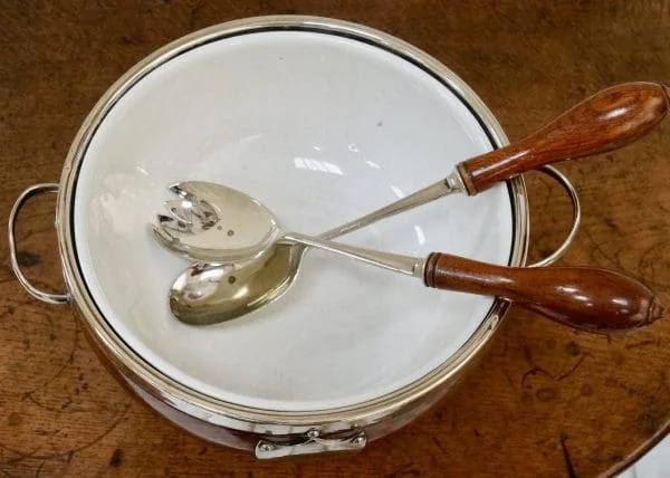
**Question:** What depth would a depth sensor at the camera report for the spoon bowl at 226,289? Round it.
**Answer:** The distance from the camera to the spoon bowl at 226,289 is 0.75 m.

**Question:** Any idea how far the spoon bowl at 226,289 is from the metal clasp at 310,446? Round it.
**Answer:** In the real scene, the spoon bowl at 226,289 and the metal clasp at 310,446 are separated by 0.13 m, point to point.

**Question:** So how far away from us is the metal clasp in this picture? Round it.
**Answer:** The estimated depth of the metal clasp from the camera is 0.66 m.

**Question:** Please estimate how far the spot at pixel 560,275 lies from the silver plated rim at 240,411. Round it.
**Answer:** From the spot at pixel 560,275 to the silver plated rim at 240,411 it is 0.17 m.

